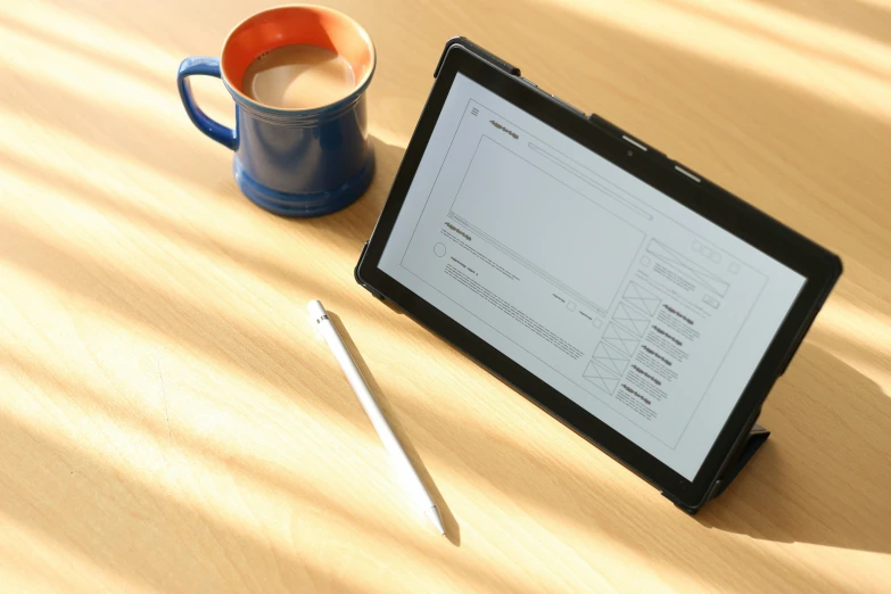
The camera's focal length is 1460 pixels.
### I'd like the distance from the camera to the tablet at 592,271.
1: 27.0 cm 2: 45.3 cm 3: 75.9 cm
3

### The blue glazed mug at 293,137 and the white stylus at 377,417: distance?
1: 71.2 cm 2: 8.1 cm 3: 16.7 cm 4: 34.4 cm
3

### depth from camera for the black tablet case at 613,130
1: 40.5 cm 2: 243.6 cm 3: 73.7 cm 4: 134.0 cm
3

